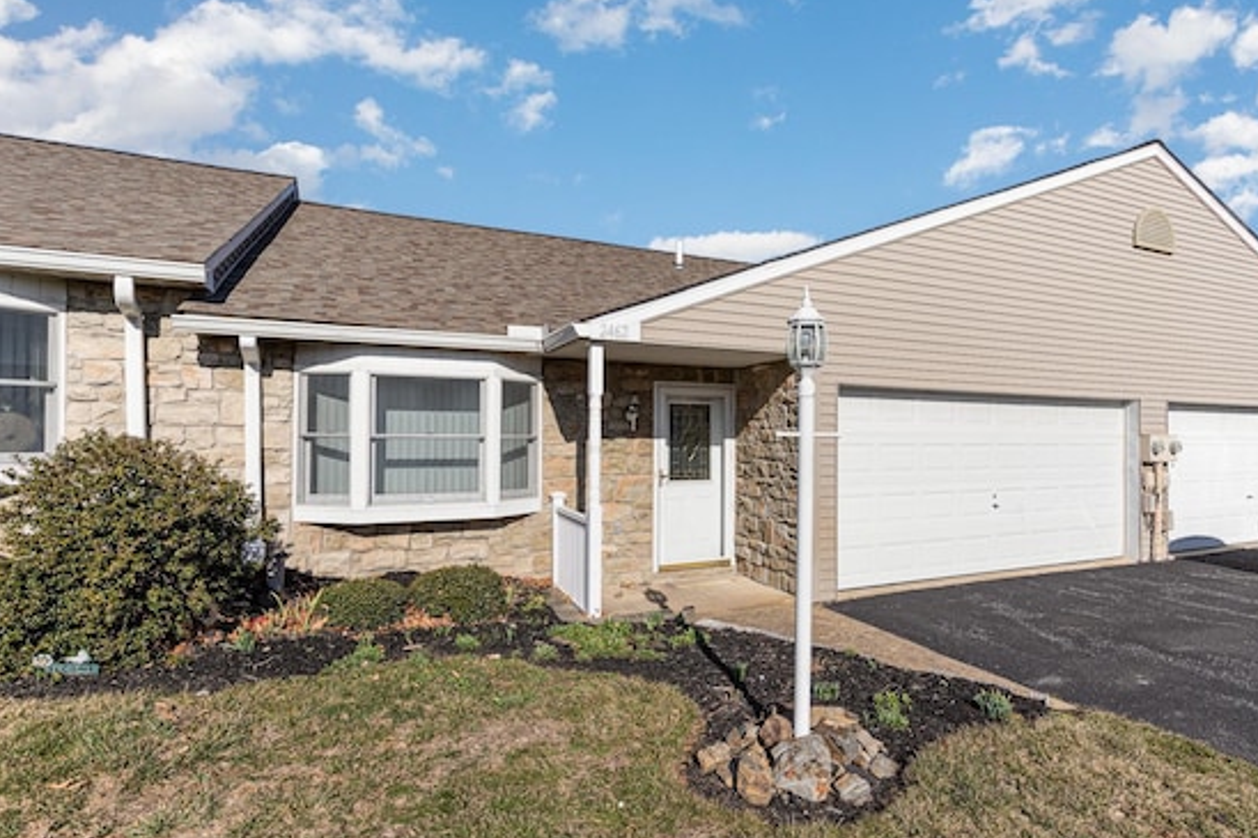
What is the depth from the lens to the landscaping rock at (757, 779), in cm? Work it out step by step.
Opposite edges: (752, 744), (764, 806)
Real size parallel to the image plane ≈ 31.8 cm
Size in pixels = √((764 - 752)² + (806 - 744)²) = 63 px
Focal length ≈ 690 px
Distance from the camera = focal length × real size / size in pixels = 690 × 31.8 / 63 = 348.3 cm
